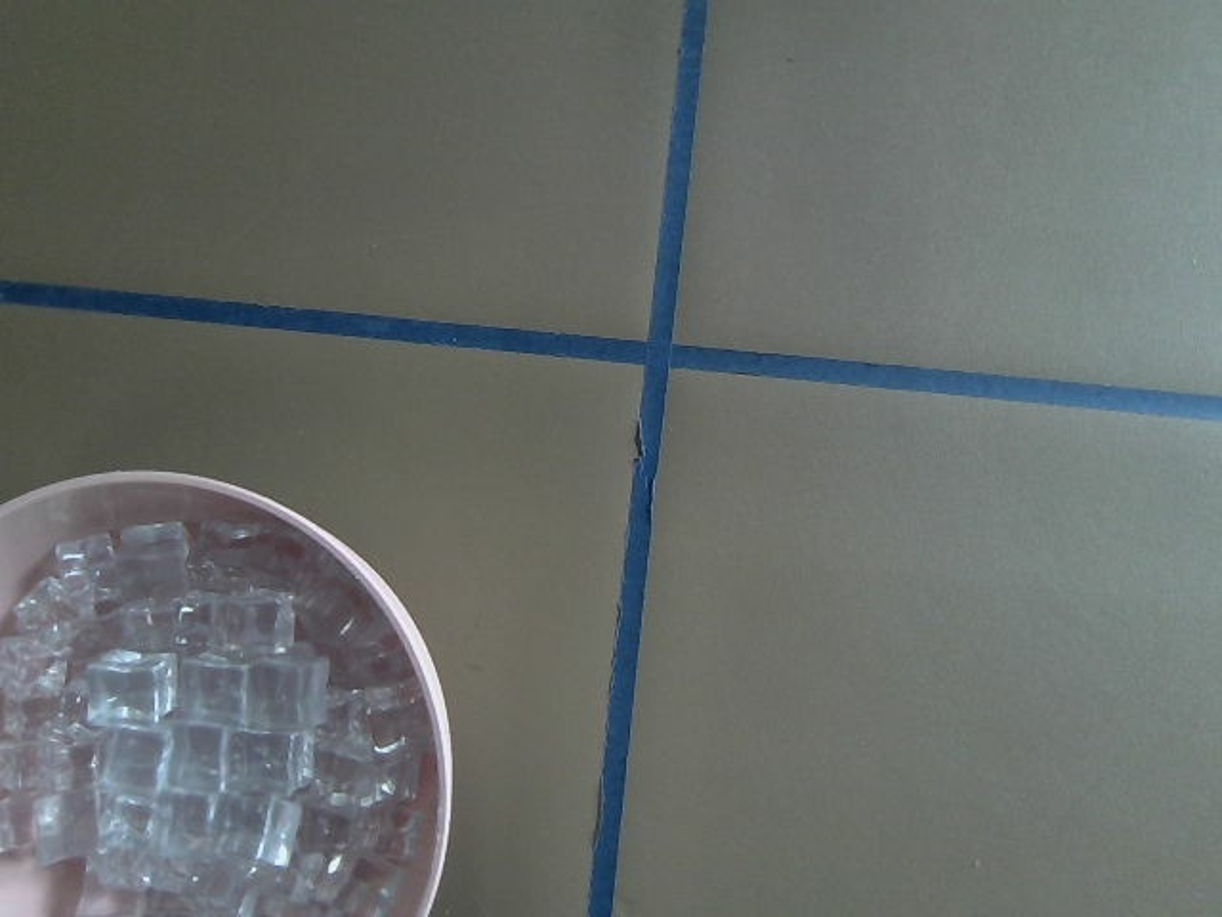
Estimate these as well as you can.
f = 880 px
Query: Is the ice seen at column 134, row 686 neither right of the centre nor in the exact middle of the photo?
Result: yes
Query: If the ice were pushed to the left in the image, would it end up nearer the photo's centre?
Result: no
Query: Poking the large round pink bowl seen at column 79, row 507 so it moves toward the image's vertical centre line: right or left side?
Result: left
